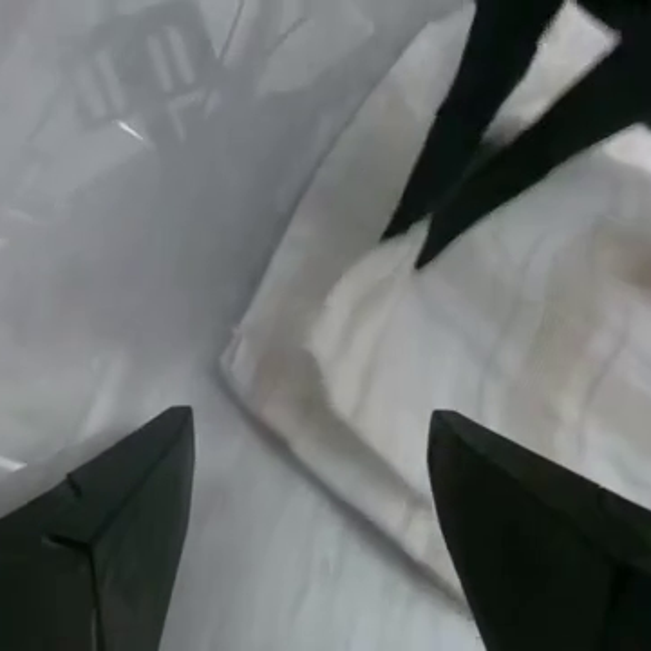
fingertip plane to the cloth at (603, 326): 8.2 centimetres
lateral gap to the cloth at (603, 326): right 10.0 centimetres
